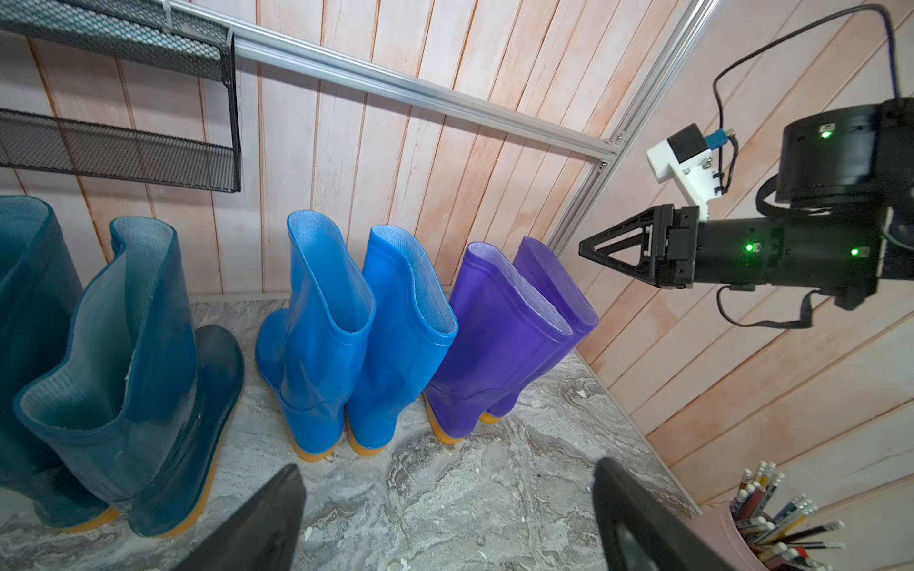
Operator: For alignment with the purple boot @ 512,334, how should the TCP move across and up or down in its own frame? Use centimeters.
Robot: 7.3 centimeters to the right; 11.9 centimeters down.
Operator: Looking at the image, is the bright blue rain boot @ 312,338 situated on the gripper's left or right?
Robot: Left.
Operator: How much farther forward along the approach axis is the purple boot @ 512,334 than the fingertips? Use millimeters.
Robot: 247 millimeters.
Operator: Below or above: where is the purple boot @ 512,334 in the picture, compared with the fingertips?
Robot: Above.
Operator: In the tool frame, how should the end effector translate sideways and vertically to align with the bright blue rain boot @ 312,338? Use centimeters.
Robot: 12.5 centimeters to the left; 8.0 centimeters down.
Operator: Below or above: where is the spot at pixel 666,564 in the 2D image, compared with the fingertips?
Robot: Below.
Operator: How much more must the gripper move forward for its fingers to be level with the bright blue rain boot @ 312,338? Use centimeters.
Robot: 18.3 centimeters.
